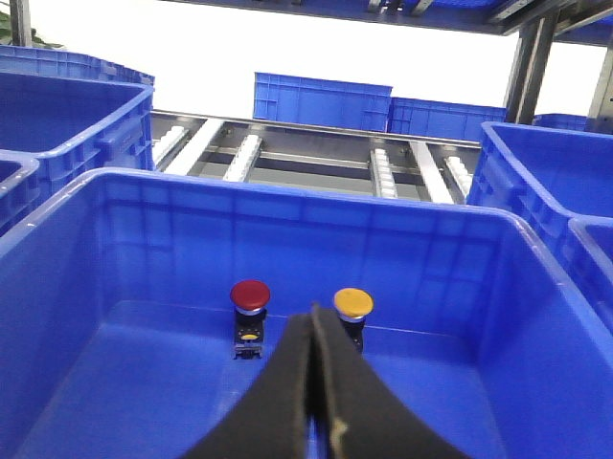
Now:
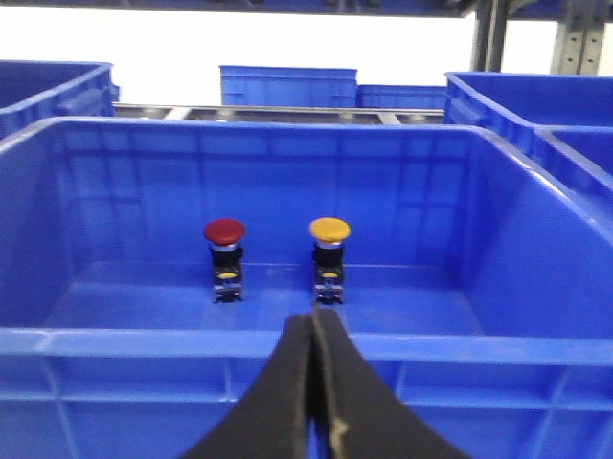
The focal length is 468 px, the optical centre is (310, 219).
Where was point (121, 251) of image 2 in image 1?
[149, 293]
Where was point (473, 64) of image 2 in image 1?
[511, 85]
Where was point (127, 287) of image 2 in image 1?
[153, 332]
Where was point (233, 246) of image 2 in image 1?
[257, 310]
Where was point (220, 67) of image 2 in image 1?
[256, 73]
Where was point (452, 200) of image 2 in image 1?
[477, 278]
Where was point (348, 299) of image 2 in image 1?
hidden
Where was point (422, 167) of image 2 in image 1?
[451, 245]
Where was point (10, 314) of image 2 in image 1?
[44, 366]
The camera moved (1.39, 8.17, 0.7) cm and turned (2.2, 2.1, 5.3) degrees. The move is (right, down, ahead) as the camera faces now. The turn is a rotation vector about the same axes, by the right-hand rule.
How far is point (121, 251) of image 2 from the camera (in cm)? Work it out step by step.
Match in image 1: (149, 293)
Lens distortion: small
With the camera's turn undone = (149, 293) rotated by (-2.2, -2.1, -5.3) degrees = (137, 328)
Shift in y = 328 - 251 = 77 px
Pixels from centre = 328 - 219 = 109 px
Depth = (focal length · move down - pixels from centre · move ahead) / shift = (468 · 8.17 - 109 · 0.7) / 77 = (3823.56 - 76.3) / 77 = 3747.26 / 77 = 48.7 cm
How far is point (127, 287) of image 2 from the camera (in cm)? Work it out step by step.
Match in image 1: (153, 332)
Lens distortion: small
With the camera's turn undone = (153, 332) rotated by (-2.2, -2.1, -5.3) degrees = (144, 368)
Shift in y = 368 - 287 = 81 px
Pixels from centre = 368 - 219 = 149 px
Depth = (focal length · move down - pixels from centre · move ahead) / shift = (468 · 8.17 - 149 · 0.7) / 81 = (3823.56 - 104.3) / 81 = 3719.26 / 81 = 45.9 cm
